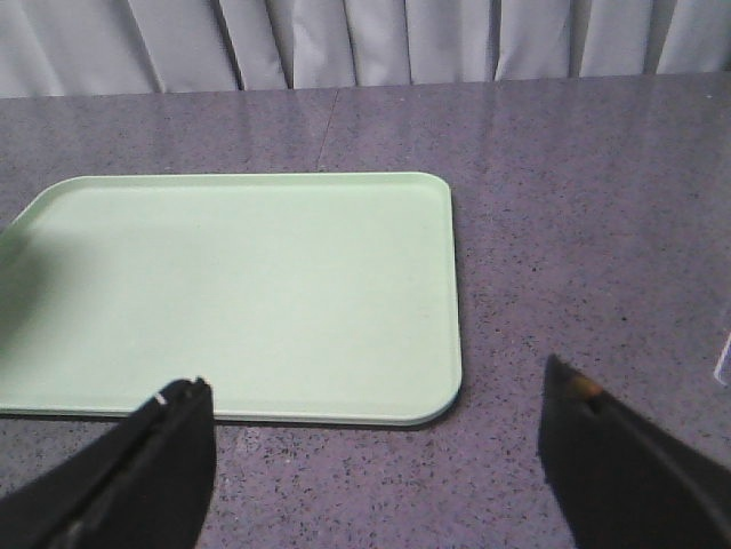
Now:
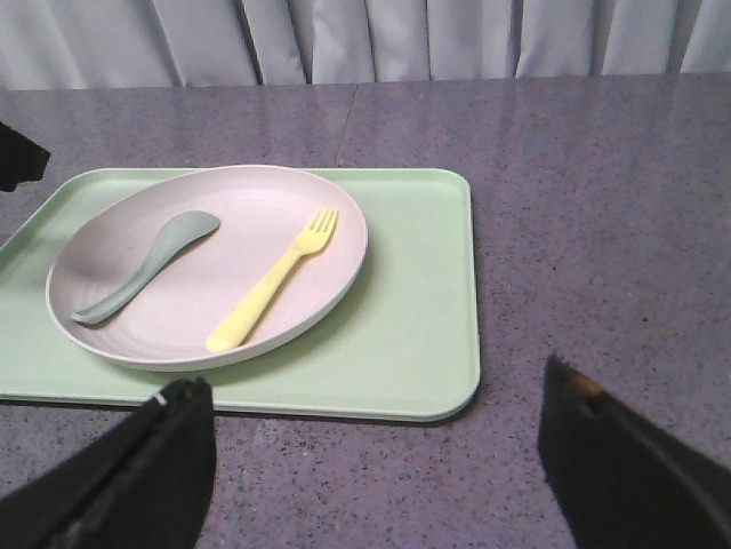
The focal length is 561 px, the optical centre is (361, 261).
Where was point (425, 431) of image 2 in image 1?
[408, 435]
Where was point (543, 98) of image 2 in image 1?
[522, 101]
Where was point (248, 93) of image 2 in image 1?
[229, 98]
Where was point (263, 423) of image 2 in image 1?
[245, 431]
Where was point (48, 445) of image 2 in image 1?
[27, 458]
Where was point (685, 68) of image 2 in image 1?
[661, 69]
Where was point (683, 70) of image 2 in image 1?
[659, 71]
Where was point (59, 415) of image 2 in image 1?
[38, 428]
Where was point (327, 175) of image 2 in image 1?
[308, 180]
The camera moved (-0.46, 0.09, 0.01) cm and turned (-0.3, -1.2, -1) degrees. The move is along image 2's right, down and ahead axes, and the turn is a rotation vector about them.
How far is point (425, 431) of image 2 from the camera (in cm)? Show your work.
In image 1: (408, 435)
Lens distortion: small
With the camera's turn undone = (408, 435) rotated by (0.3, 1.2, 1) degrees = (417, 433)
Disparity in x = 417 - 425 = -8 px, too small to triangulate
Depth ≈ 31.3 cm
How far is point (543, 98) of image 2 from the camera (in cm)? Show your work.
In image 1: (522, 101)
Lens distortion: small
With the camera's turn undone = (522, 101) rotated by (0.3, 1.2, 1) degrees = (538, 100)
Disparity in x = 538 - 543 = -5 px, too small to triangulate
Depth ≈ 63.8 cm
